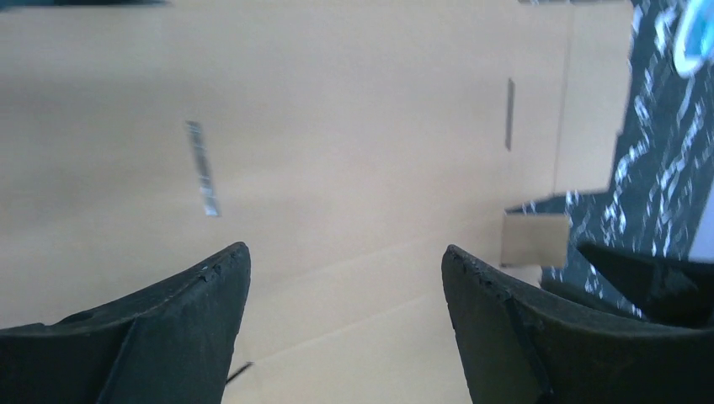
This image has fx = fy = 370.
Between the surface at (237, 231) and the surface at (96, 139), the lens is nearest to the surface at (96, 139).
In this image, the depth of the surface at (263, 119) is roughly 9.0 inches.
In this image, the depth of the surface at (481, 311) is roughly 4.1 inches.
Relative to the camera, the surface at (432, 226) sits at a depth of 12.4 inches.
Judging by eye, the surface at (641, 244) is 19.4 inches from the camera.
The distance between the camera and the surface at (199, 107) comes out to 8.3 inches.
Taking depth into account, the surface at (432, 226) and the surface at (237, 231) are 6.4 inches apart.
